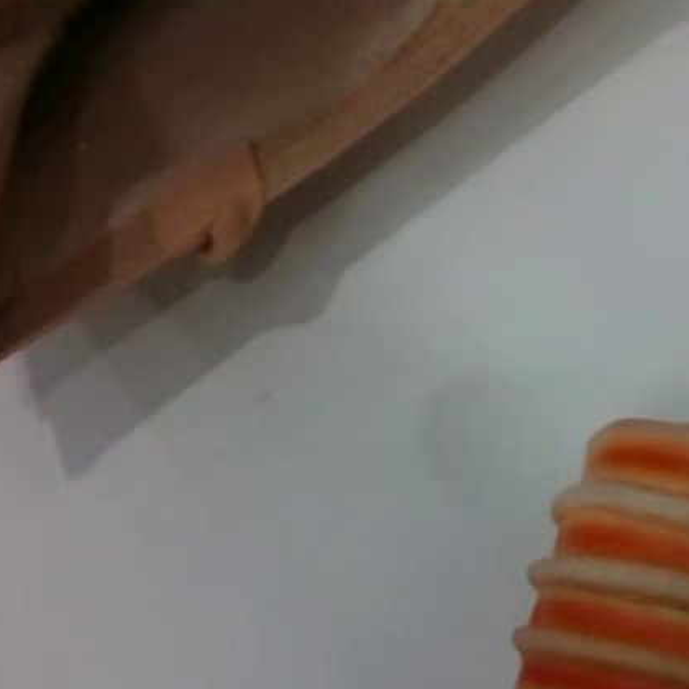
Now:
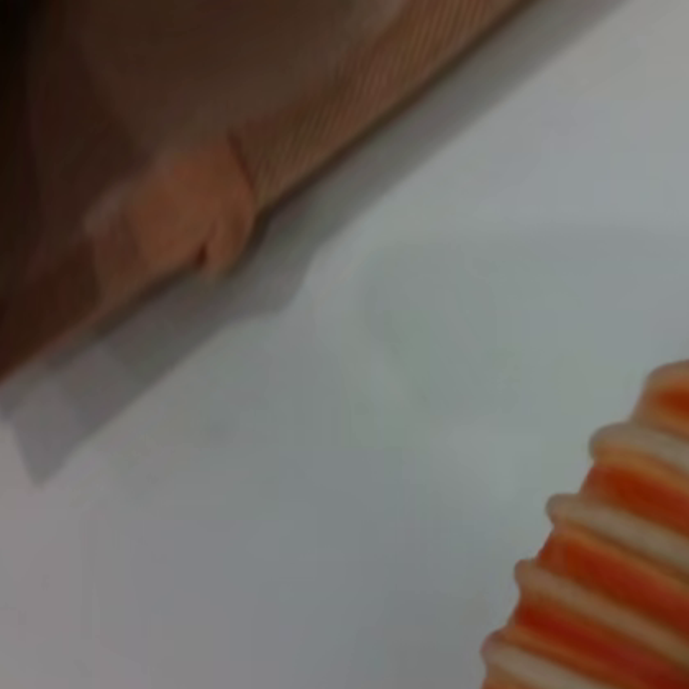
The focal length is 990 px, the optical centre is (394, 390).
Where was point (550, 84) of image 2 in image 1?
[569, 79]
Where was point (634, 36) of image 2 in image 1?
[647, 34]
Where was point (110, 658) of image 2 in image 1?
[137, 616]
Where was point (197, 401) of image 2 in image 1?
[231, 376]
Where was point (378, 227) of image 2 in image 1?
[406, 213]
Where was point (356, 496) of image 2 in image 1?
[377, 455]
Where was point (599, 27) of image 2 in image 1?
[615, 27]
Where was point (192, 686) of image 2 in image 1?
[213, 639]
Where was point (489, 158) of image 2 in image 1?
[511, 146]
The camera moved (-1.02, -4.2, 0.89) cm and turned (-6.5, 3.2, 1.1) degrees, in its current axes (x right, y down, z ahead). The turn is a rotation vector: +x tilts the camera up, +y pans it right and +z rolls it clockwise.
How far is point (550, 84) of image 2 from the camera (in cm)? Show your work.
Match in image 1: (569, 79)
Lens distortion: small
Corrected for the turn = (569, 79) rotated by (6.5, -3.2, -1.1) degrees = (512, -49)
Parallax in y = -49 − 84 = -133 px
Pixels from centre = -49 − 390 = -439 px
Depth = (focal length × move down − pixels from centre × move ahead) / parallax = (990 × (-4.2) − (-439) × 0.89) / (-133) = (-4158 − (-390.71)) / (-133) = -3767.29 / (-133) = 28.3 cm
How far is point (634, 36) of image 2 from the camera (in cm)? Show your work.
Match in image 1: (647, 34)
Lens distortion: small
Corrected for the turn = (647, 34) rotated by (6.5, -3.2, -1.1) degrees = (592, -98)
Parallax in y = -98 − 36 = -134 px
Pixels from centre = -98 − 390 = -488 px
Depth = (focal length × move down − pixels from centre × move ahead) / parallax = (990 × (-4.2) − (-488) × 0.89) / (-134) = (-4158 − (-434.32)) / (-134) = -3723.68 / (-134) = 27.8 cm
